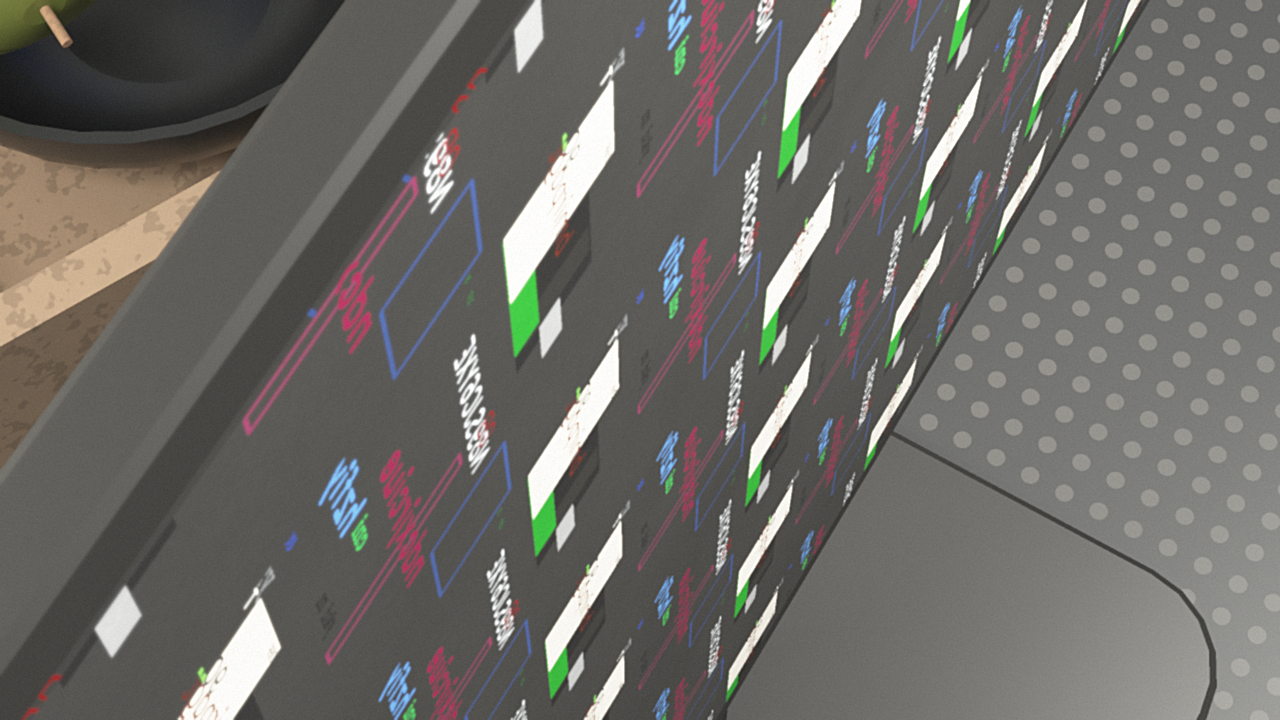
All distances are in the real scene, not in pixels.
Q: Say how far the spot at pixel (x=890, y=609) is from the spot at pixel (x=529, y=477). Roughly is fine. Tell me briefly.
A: approx 354 millimetres
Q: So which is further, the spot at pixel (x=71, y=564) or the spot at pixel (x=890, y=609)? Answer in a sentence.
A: The farther one is the spot at pixel (x=890, y=609).
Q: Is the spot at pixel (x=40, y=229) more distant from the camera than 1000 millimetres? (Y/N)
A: N
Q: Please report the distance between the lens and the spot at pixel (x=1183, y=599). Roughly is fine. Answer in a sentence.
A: It's about 613 millimetres away.
